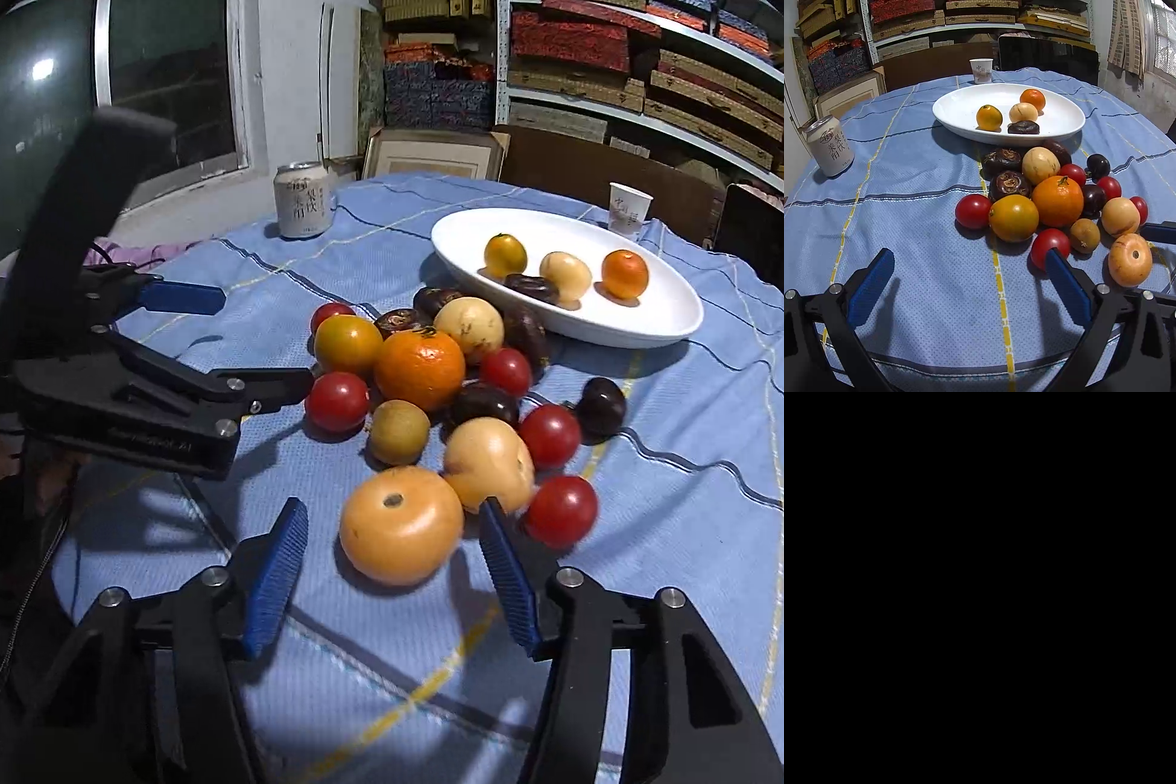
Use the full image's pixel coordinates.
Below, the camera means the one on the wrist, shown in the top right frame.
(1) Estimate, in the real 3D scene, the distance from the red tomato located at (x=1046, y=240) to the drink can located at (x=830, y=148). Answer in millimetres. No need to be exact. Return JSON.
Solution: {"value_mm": 294}
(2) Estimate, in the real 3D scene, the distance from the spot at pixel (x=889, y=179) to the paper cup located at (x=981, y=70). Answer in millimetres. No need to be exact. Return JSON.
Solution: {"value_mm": 461}
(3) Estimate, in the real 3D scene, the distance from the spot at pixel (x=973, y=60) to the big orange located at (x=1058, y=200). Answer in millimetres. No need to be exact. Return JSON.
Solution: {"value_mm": 535}
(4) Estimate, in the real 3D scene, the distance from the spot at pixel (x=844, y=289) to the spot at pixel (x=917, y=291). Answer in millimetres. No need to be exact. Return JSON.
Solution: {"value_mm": 69}
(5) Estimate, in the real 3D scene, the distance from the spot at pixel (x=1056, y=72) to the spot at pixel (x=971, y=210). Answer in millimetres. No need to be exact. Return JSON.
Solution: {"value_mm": 1597}
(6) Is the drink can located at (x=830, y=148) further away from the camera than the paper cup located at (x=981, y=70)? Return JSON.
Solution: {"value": false}
